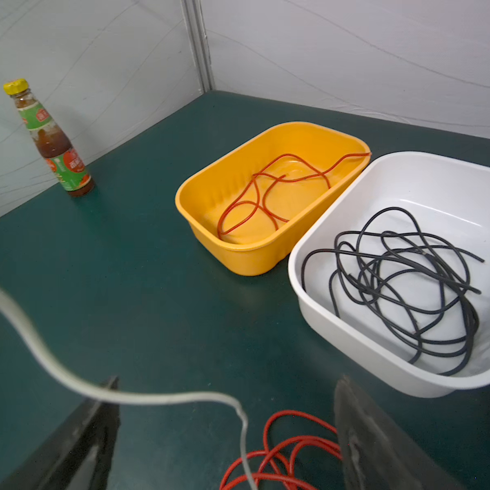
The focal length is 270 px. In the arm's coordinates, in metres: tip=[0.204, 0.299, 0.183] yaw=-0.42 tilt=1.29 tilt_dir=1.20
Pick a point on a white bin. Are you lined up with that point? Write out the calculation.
White bin: pixel (486, 208)
Spot straight below the gripper: (262, 477)
Error right in the picture ≈ 0.268 m
Error up in the picture ≈ 0.204 m
Picture right, in the arm's axes = (cos(yaw), sin(yaw)) = (cos(-0.42), sin(-0.42)) = (0.913, -0.408)
Picture up, in the arm's axes = (-sin(yaw), cos(yaw)) = (0.408, 0.913)
Move = error right × picture right + error up × picture up = 0.268 × (0.913, -0.408) + 0.204 × (0.408, 0.913) = (0.328, 0.077) m
New position = tip + move = (0.204, 0.299) + (0.328, 0.077) = (0.532, 0.376) m
Length of the move = √(0.328² + 0.077²) = 0.337 m
Lined up (within 0.02 m)? 0.337 ≥ 0.02, so no
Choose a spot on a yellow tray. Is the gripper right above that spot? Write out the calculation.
Yellow tray: pixel (254, 247)
Spot straight below the gripper: (262, 477)
Error right in the picture ≈ 0.013 m (as if seen from straight overhead; perspective puts the point's pixel left of the landing spot)
Error up in the picture ≈ 0.161 m
Picture right, in the arm's axes = (cos(yaw), sin(yaw)) = (cos(-0.42), sin(-0.42)) = (0.913, -0.408)
Picture up, in the arm's axes = (-sin(yaw), cos(yaw)) = (0.408, 0.913)
Move = error right × picture right + error up × picture up = 0.013 × (0.913, -0.408) + 0.161 × (0.408, 0.913) = (0.078, 0.142) m
New position = tip + move = (0.204, 0.299) + (0.078, 0.142) = (0.282, 0.441) m
Length of the move = √(0.078² + 0.142²) = 0.162 m
Lined up (within 0.02 m)? 0.162 ≥ 0.02, so no
